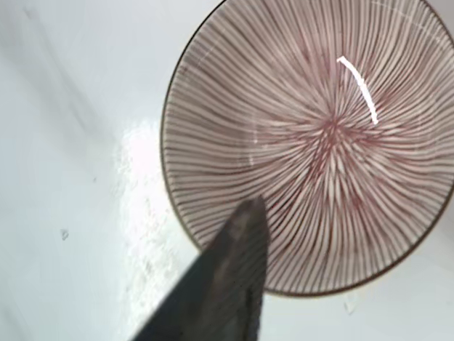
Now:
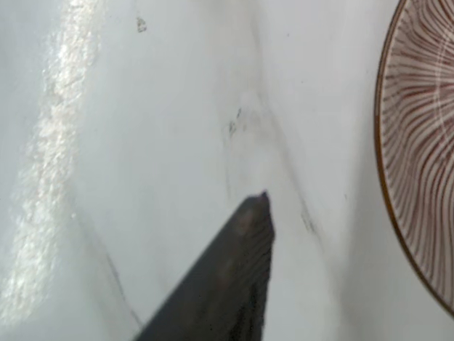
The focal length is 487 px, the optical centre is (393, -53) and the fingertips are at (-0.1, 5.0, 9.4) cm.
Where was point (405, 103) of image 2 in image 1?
[240, 182]
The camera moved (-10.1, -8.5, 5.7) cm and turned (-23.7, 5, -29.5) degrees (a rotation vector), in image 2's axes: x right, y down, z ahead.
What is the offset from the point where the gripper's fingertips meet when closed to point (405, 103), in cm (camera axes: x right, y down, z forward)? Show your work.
Match in image 1: (240, 182)
Lens distortion: small
With the camera's turn undone = (240, 182) rotated by (23.7, -5, 29.5) degrees = (161, -133)
Disparity in x = 161 - 405 = -244 px
Pixels from centre = 161 - 393 = -232 px
Depth = (focal length × move right - pixels from centre × move ahead) / disparity = (487 × (-10.1) - (-232) × 5.7) / (-244) = (-4918.7 - (-1322.4)) / (-244) = -3596.3 / (-244) = 14.7 cm
Right of the camera ≈ 0.4 cm
Down from the camera ≈ 4.4 cm
From the fingertips = (right, down, depth) - fingertips = (0.4, 4.4, 14.7) - (-0.1, 5.0, 9.4) = (0.5, -0.6, 5.3) cm
Would the fingertips close on that exact spot? no
